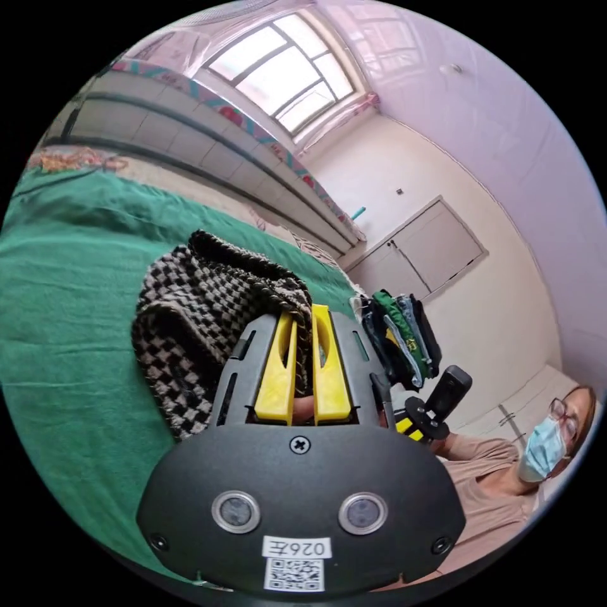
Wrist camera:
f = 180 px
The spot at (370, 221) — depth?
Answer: Estimated at 305.3 cm.
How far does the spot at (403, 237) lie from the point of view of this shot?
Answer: The spot at (403, 237) sits about 280.6 cm away.
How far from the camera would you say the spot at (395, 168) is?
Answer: It's about 263.9 cm away.
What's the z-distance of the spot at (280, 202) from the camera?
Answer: Roughly 158.1 cm.
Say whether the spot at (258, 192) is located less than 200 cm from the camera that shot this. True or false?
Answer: True.
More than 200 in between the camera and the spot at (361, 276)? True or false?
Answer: False.
